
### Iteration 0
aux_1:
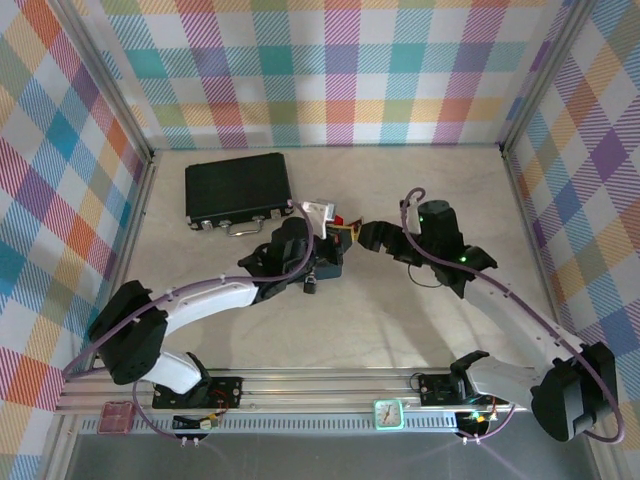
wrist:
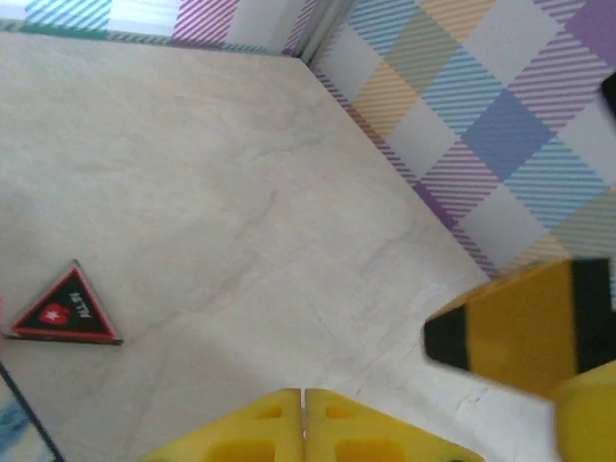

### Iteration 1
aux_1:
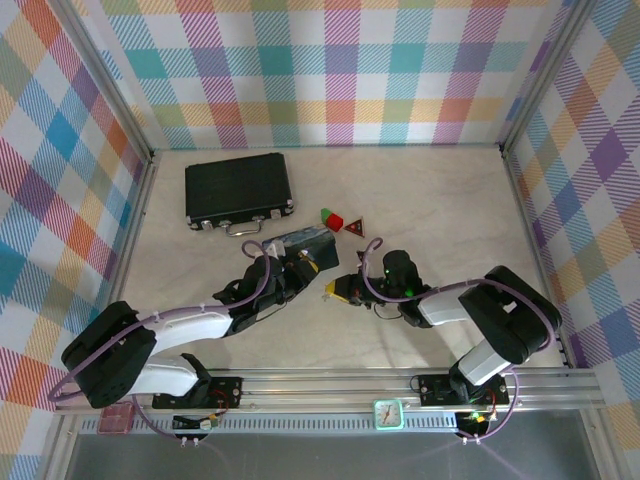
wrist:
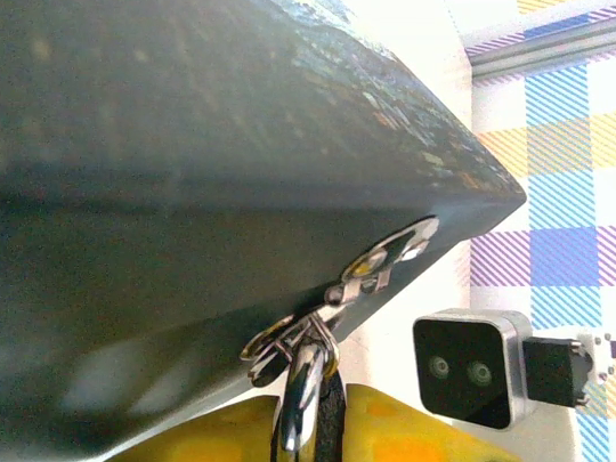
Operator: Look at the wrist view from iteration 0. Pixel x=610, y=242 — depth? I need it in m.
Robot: 0.549
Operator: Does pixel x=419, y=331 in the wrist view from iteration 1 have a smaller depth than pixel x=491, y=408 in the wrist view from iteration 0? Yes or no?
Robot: Yes.

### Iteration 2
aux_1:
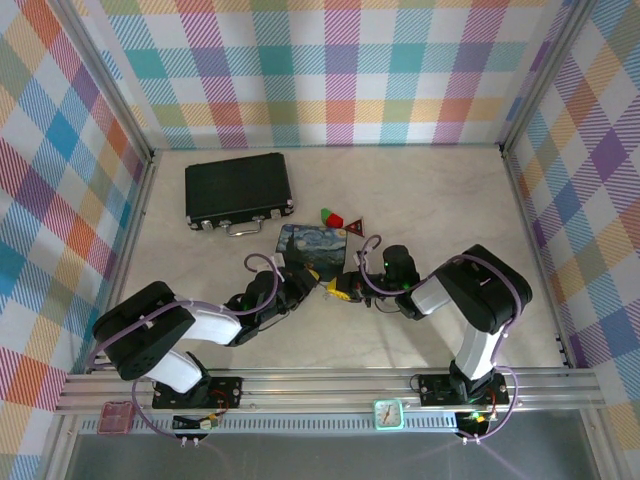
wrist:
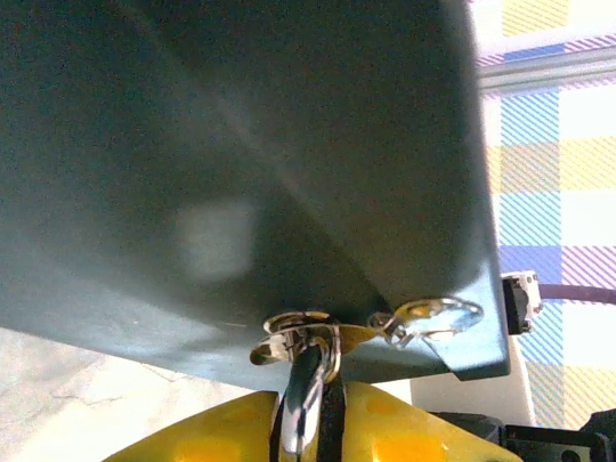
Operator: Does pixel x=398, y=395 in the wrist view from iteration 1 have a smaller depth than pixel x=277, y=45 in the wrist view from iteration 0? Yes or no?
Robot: Yes.
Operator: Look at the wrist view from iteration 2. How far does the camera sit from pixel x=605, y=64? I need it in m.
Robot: 0.711
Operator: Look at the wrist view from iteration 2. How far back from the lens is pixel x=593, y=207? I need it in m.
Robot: 0.680
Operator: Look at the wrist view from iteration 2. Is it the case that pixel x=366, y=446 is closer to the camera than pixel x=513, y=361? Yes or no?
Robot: Yes.
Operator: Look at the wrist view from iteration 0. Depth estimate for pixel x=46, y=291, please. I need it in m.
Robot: 0.287
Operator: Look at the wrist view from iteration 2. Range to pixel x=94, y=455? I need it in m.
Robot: 0.120
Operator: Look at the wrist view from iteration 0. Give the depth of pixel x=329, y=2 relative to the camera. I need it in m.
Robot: 0.704
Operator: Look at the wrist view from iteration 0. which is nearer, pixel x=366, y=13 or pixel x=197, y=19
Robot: pixel x=197, y=19
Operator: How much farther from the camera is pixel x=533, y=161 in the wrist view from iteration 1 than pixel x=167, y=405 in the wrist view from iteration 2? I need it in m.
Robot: 0.573
